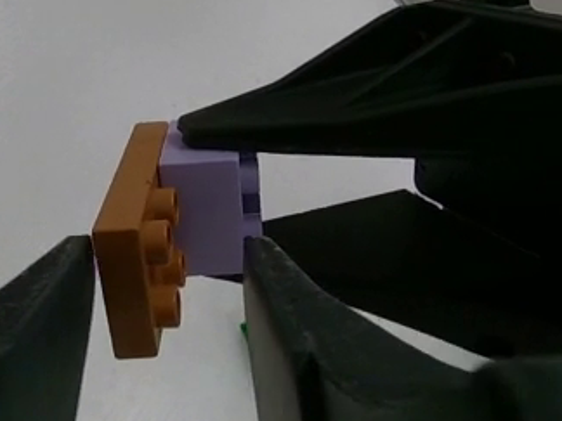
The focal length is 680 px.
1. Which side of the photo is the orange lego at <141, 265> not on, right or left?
right
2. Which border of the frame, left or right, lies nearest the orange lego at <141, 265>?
left
